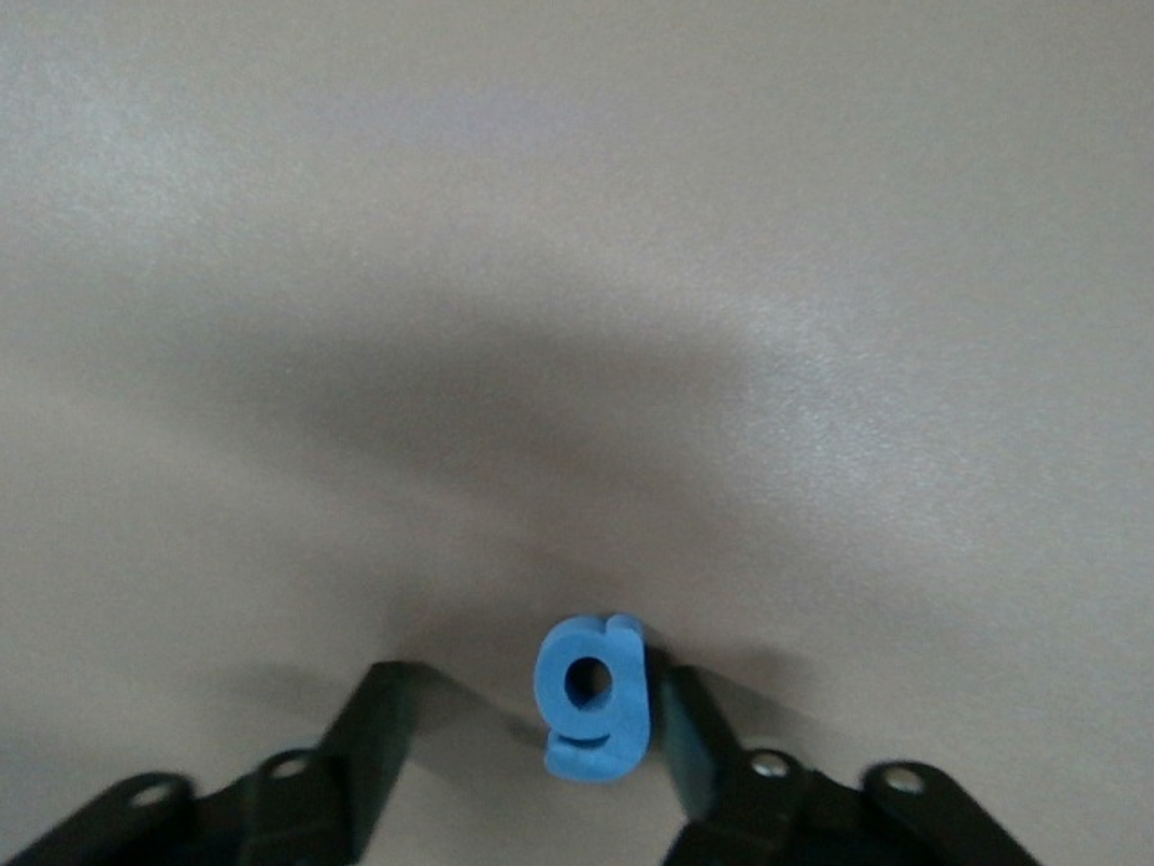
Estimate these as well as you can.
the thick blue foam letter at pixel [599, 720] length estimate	0.033 m.
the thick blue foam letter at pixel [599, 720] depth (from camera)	0.140 m.
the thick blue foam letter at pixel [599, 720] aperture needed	0.022 m.
